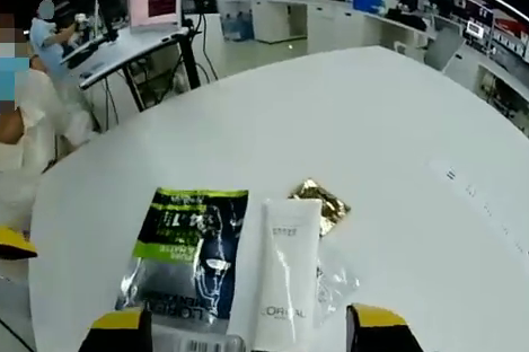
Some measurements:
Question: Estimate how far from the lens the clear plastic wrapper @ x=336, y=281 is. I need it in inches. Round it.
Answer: 8 in

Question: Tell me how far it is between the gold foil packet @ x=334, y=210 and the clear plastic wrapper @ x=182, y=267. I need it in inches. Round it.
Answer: 7 in

